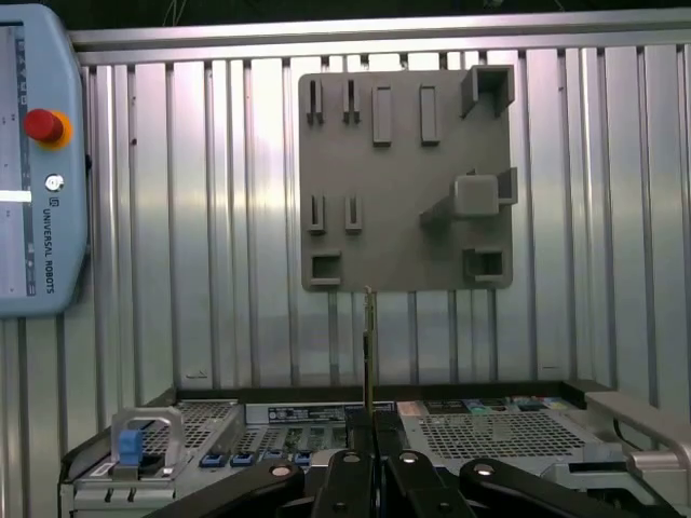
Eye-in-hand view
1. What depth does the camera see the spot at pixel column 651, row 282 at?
By my estimate, the spot at pixel column 651, row 282 is 423 mm from the camera.
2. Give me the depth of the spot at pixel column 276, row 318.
In camera coordinates, the spot at pixel column 276, row 318 has a depth of 429 mm.
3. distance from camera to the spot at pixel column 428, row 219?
The camera's distance to the spot at pixel column 428, row 219 comes out to 380 mm.
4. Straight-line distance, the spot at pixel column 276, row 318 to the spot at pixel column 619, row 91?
A string stretched from the spot at pixel column 276, row 318 to the spot at pixel column 619, row 91 would measure 414 mm.
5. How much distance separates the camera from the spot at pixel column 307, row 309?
The spot at pixel column 307, row 309 is at a depth of 429 mm.
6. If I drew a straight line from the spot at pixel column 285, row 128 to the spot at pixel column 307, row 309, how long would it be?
Measured in 3D, the distance from the spot at pixel column 285, row 128 to the spot at pixel column 307, row 309 is 183 mm.
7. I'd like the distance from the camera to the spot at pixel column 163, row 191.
The spot at pixel column 163, row 191 appears at a camera distance of 432 mm.
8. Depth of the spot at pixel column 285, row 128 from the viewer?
The image puts the spot at pixel column 285, row 128 at a depth of 432 mm.
